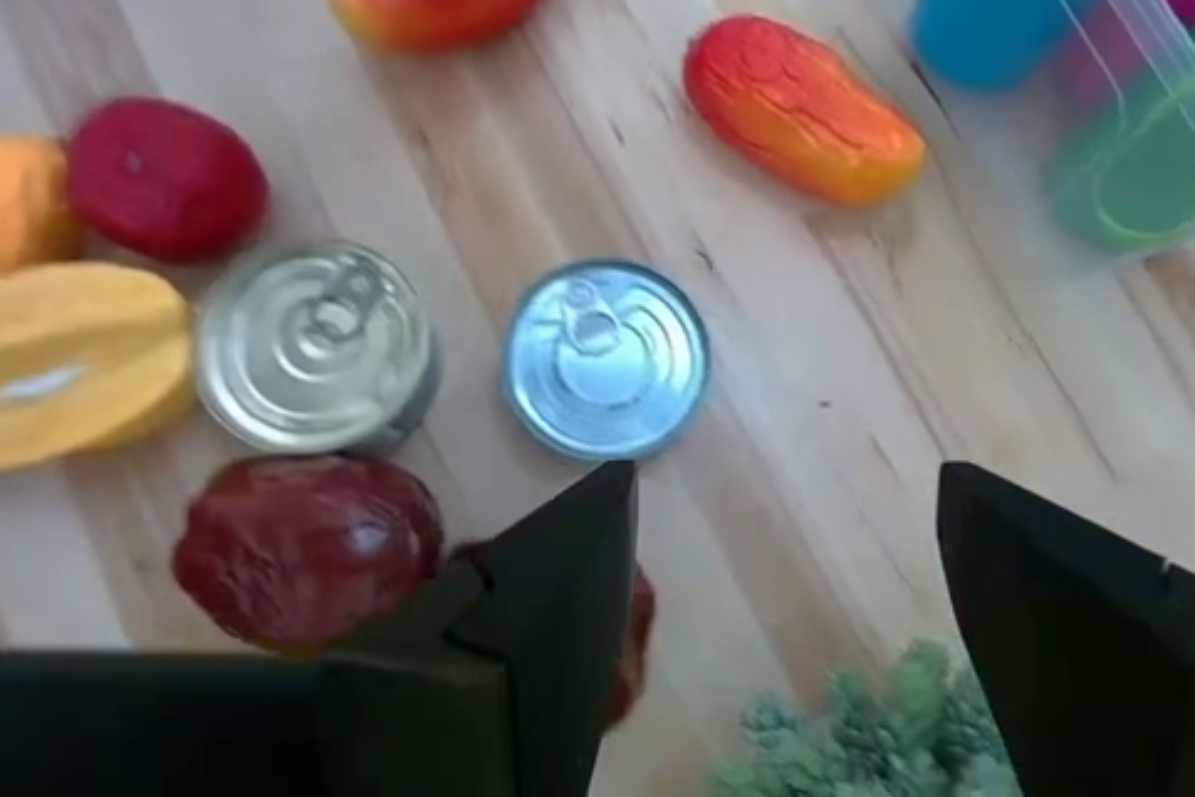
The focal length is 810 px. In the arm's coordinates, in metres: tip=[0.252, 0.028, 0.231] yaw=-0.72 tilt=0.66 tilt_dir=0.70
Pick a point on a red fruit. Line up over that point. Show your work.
Red fruit: at (164, 169)
Where the gripper would land: (671, 563)
Error right in the image ≈ -0.201 m
Error up in the image ≈ 0.140 m
Image right, in the arm's axes = (cos(yaw), sin(yaw)) = (cos(-0.72), sin(-0.72)) = (0.752, -0.659)
Image up, in the arm's axes = (-sin(yaw), cos(yaw)) = (0.659, 0.752)
Move = error right · image right + error up · image up = -0.201 · (0.752, -0.659) + 0.140 · (0.659, 0.752) = (-0.059, 0.238) m
New position = tip + move = (0.252, 0.028) + (-0.059, 0.238) = (0.193, 0.266) m
Distance to move = √((-0.059)² + 0.238²) = 0.245 m
Lined up before moving (within 0.02 m)? 0.245 ≥ 0.02, so no
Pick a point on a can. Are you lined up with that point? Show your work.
Can: at (320, 367)
Where the gripper would land: (671, 563)
Error right in the image ≈ -0.140 m
Error up in the image ≈ 0.069 m
Image right, in the arm's axes = (cos(yaw), sin(yaw)) = (cos(-0.72), sin(-0.72)) = (0.752, -0.659)
Image up, in the arm's axes = (-sin(yaw), cos(yaw)) = (0.659, 0.752)
Move = error right · image right + error up · image up = -0.140 · (0.752, -0.659) + 0.069 · (0.659, 0.752) = (-0.060, 0.144) m
New position = tip + move = (0.252, 0.028) + (-0.060, 0.144) = (0.192, 0.172) m
Distance to move = √((-0.060)² + 0.144²) = 0.156 m
Lined up (within 0.02 m)? 0.156 ≥ 0.02, so no
